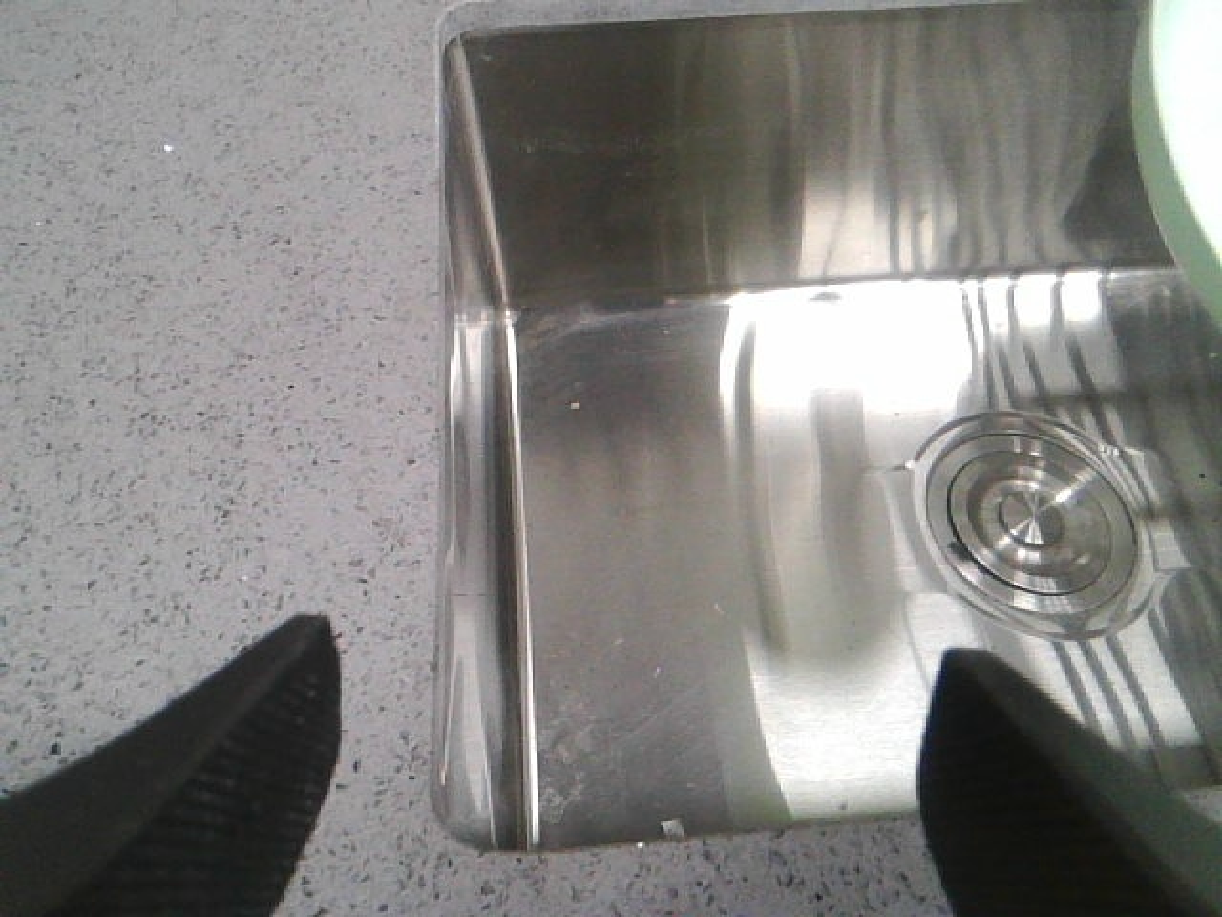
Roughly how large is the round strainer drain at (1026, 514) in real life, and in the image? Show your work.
Real size ≈ 12.8 cm
Endpoints: (993, 415), (1067, 638)
Size in the image = √((1067 - 993)² + (638 - 415)²) = 235 px
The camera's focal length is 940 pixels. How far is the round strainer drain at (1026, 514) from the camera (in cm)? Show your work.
Distance from the camera = focal length · real size / size in the image = 940 · 12.8 / 235 = 51.2 cm
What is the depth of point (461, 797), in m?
0.265
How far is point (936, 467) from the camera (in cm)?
52.1
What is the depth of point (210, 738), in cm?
8.3
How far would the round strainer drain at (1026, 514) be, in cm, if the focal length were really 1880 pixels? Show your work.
Distance from the camera = focal length · real size / size in the image = 1880 · 12.8 / 235 = 102.4 cm
